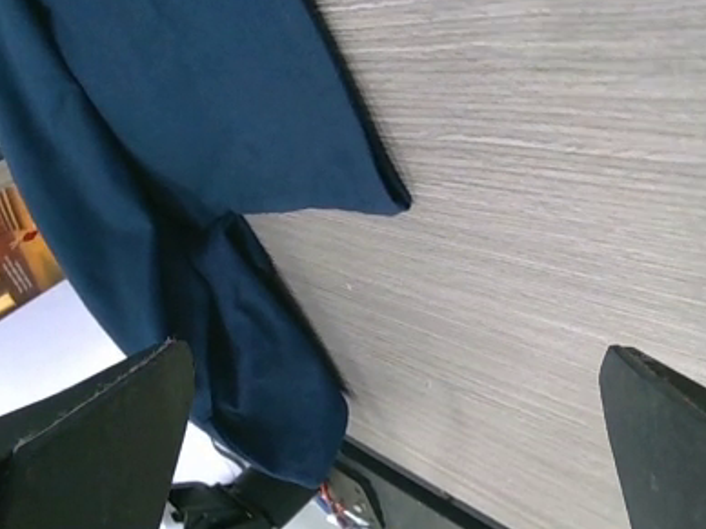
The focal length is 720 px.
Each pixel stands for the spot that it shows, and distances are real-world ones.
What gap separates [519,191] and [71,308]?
0.675 meters

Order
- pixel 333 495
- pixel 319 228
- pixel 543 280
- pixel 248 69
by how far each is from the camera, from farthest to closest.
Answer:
pixel 333 495 → pixel 319 228 → pixel 248 69 → pixel 543 280

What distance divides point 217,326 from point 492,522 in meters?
0.223

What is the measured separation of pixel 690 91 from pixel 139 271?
34.3cm

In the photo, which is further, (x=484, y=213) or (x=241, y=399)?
(x=241, y=399)

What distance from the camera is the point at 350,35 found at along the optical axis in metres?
0.275

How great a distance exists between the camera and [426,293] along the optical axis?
347 mm

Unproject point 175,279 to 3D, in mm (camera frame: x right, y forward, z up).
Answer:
(-110, 454, -9)

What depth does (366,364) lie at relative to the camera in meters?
0.452

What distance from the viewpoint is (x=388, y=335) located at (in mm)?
405

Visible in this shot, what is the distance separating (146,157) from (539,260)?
0.253m

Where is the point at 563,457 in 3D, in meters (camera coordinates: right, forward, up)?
(0.104, 0.343, -0.095)

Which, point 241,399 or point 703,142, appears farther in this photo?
point 241,399

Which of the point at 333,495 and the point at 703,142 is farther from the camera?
the point at 333,495

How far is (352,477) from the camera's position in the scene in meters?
0.589

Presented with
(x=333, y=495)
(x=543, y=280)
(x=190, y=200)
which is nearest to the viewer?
(x=543, y=280)

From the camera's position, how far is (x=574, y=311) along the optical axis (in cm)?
27.3

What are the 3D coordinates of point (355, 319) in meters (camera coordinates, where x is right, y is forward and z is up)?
(0.002, 0.425, -0.032)

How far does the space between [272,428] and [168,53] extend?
0.250m

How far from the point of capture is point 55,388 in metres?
0.829

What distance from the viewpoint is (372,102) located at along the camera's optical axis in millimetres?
291

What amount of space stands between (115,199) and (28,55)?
9.0 centimetres

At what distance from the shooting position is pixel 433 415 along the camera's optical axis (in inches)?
16.74
